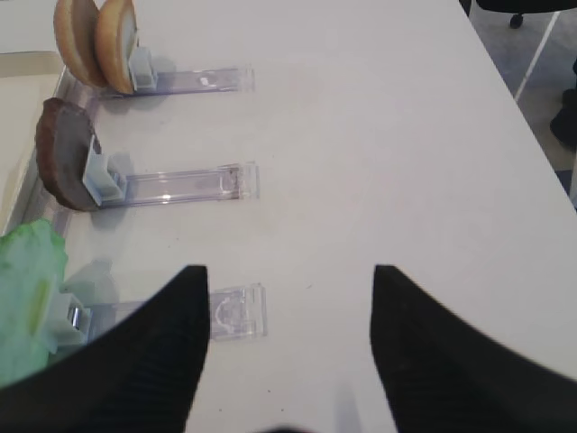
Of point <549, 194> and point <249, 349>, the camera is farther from point <549, 194>.
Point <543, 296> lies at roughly 31.8 cm from the camera.
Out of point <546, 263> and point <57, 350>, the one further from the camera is point <546, 263>.
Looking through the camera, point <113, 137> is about 40.1 cm away.
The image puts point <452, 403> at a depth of 7.1 cm.
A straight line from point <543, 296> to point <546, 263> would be 2.9 cm long.
